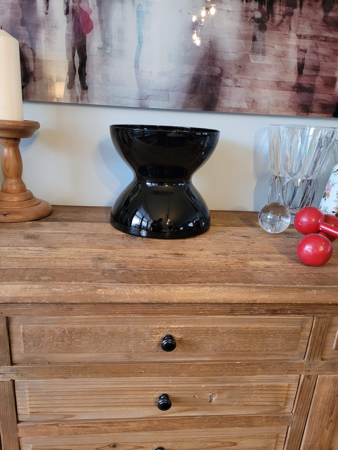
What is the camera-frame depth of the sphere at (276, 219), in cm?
87.6
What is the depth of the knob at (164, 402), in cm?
65.7
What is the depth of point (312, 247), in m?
0.656
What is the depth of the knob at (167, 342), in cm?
61.5
